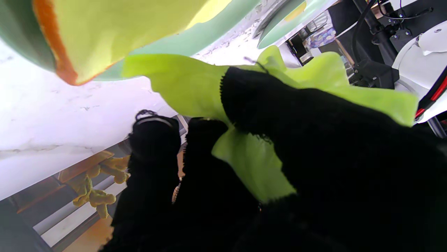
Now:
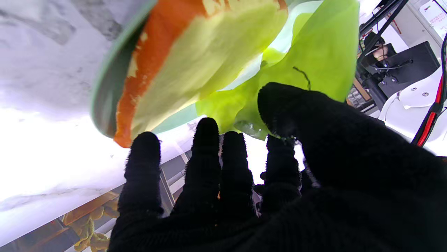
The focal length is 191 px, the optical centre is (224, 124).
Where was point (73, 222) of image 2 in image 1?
[69, 180]
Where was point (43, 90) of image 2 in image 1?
out of view
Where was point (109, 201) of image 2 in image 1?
[105, 159]
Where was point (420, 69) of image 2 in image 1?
[440, 18]
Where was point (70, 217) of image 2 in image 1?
[65, 175]
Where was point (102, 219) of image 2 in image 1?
[99, 176]
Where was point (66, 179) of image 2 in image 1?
[37, 133]
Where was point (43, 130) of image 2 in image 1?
out of view
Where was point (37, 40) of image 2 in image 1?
out of view
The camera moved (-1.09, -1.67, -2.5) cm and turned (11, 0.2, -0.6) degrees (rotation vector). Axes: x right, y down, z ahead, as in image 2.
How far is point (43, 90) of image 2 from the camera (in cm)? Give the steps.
Match in image 1: out of view, so can't triangulate
Estimated depth ≈ 8.7 cm
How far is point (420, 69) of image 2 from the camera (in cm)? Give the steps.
Match in image 1: (440, 18)
Lens distortion: too large to triangulate
Estimated depth ≈ 75.9 cm
